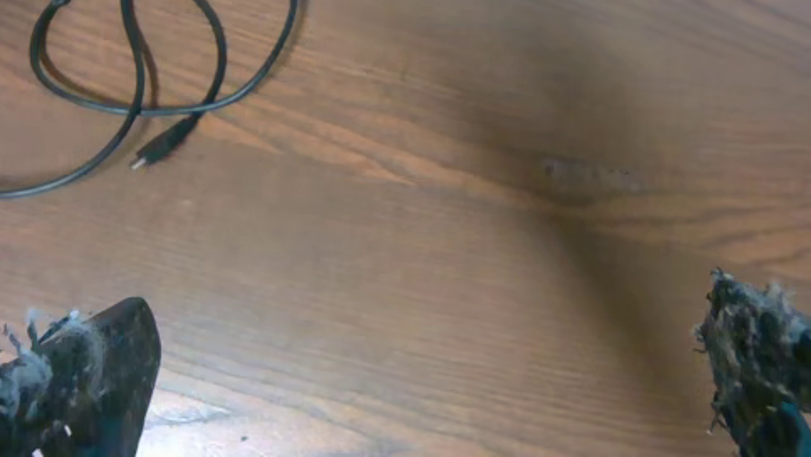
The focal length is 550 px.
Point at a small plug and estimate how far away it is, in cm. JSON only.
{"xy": [168, 140], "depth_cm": 40.5}
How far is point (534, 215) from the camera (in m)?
0.435
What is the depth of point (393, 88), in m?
0.449
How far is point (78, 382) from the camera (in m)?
0.074
